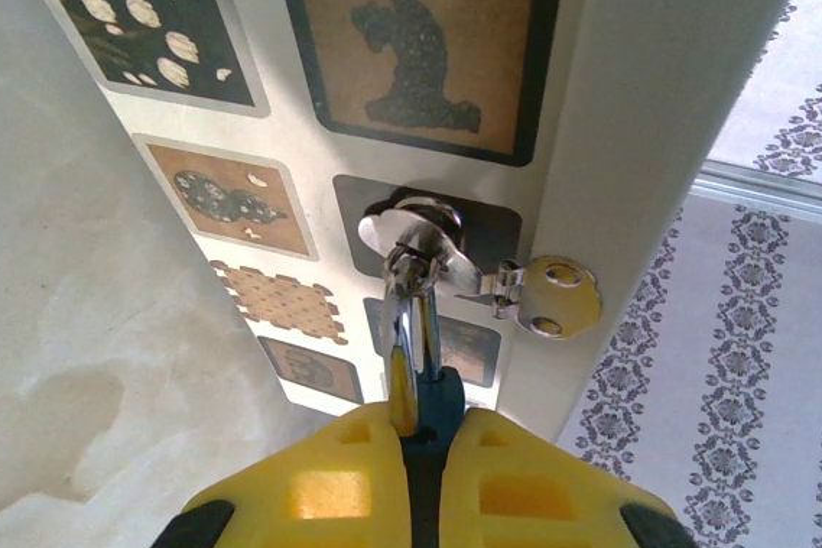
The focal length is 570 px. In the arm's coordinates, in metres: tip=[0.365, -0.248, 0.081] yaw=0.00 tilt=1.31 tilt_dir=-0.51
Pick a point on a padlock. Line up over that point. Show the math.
Padlock: at (411, 317)
Where the gripper would land: (92, 333)
Gap right in the image: about 0.011 m
Gap up in the image: about 0.022 m
Image right, in the arm's axes = (cos(yaw), sin(yaw)) = (cos(0.00), sin(0.00)) = (1.000, 0.000)
Image up, in the arm's axes = (-sin(yaw), cos(yaw)) = (0.000, 1.000)
Move = gap right * image right + gap up * image up = 0.011 * (1.000, 0.000) + 0.022 * (0.000, 1.000) = (0.011, 0.022) m
New position = tip + move = (0.365, -0.248) + (0.011, 0.022) = (0.376, -0.226) m
Length of the move = sqrt(0.011^2 + 0.022^2) = 0.025 m
Already lined up (within 0.02 m)? 0.025 >= 0.02, so no
